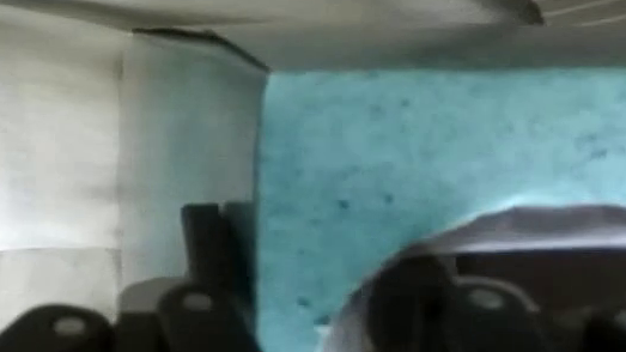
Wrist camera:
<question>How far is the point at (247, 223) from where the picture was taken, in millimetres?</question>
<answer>142 millimetres</answer>
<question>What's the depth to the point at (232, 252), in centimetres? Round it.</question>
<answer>15 centimetres</answer>
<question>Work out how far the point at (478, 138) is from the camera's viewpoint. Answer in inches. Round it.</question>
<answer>6 inches</answer>
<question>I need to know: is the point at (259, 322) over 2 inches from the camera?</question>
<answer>Yes</answer>
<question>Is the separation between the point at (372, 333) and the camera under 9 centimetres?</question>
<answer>No</answer>
